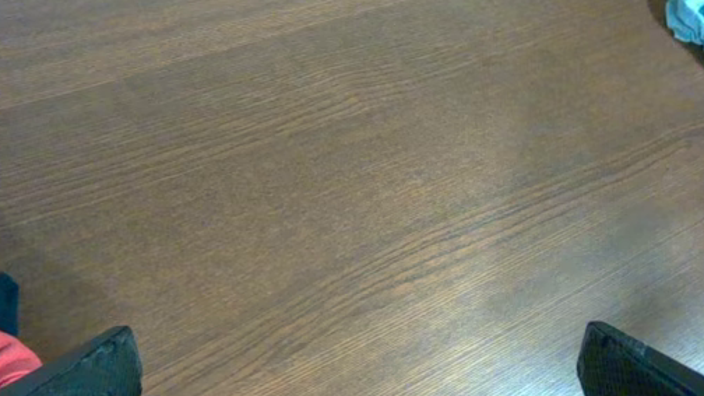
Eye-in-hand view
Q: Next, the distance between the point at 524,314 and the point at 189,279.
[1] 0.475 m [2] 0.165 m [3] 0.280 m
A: [3] 0.280 m
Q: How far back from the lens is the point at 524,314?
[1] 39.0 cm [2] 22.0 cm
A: [1] 39.0 cm
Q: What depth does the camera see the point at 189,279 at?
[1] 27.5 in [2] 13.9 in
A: [2] 13.9 in
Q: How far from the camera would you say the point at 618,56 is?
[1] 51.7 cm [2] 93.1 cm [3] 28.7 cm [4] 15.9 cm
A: [1] 51.7 cm
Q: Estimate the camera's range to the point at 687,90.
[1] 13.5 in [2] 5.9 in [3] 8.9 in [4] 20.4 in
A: [4] 20.4 in
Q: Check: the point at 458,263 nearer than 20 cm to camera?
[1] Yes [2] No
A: [2] No
